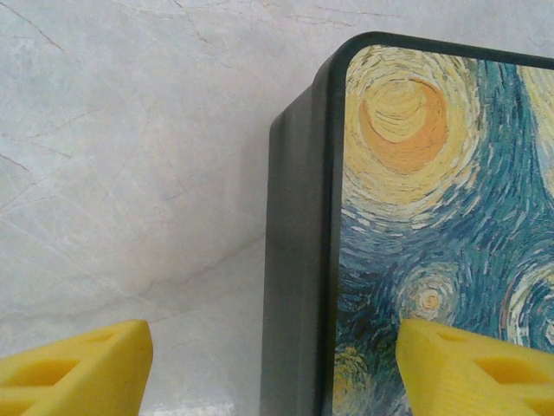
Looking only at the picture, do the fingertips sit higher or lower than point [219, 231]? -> lower
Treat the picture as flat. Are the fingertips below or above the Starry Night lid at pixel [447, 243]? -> below
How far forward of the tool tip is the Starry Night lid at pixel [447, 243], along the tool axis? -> about 0.013 m
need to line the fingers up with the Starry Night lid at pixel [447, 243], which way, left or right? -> right
